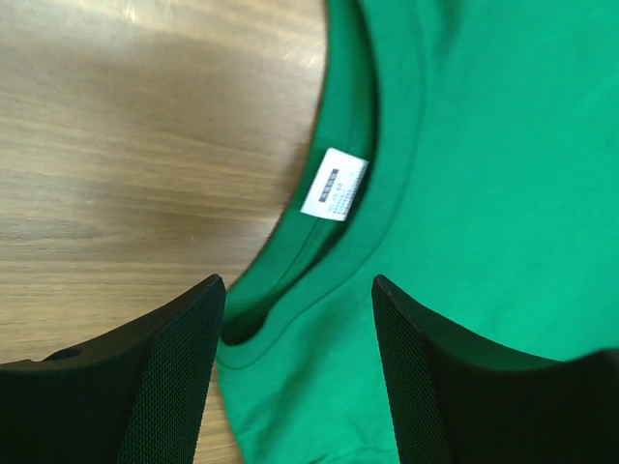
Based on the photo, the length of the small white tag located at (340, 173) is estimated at three centimetres.
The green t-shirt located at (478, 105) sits nineteen centimetres from the camera.
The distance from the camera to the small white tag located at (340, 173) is seventeen centimetres.
